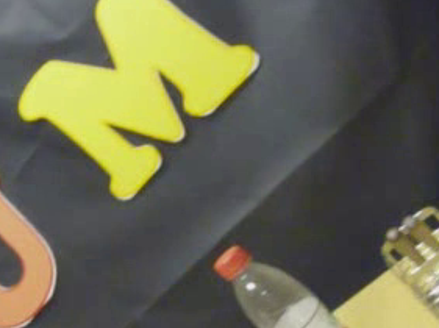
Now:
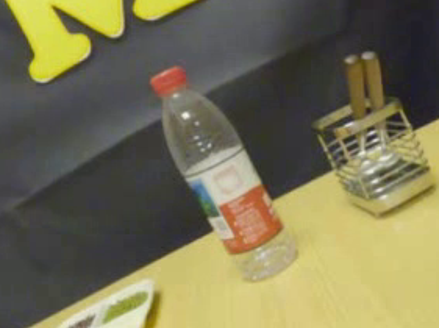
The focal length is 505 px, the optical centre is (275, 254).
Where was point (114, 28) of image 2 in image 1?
[175, 132]
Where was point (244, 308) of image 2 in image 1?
out of view
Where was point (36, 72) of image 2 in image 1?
[118, 191]
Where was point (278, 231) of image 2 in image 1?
out of view
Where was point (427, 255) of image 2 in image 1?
out of view
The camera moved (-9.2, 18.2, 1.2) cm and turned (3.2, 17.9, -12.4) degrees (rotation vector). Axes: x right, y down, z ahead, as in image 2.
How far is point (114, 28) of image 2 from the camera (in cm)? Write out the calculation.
Same point in image 1: (175, 132)
Lens distortion: too large to triangulate
Depth by eye: about 73.6 cm
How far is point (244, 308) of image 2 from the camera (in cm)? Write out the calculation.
Same point in image 1: out of view, so can't triangulate
Depth by eye: about 45.6 cm
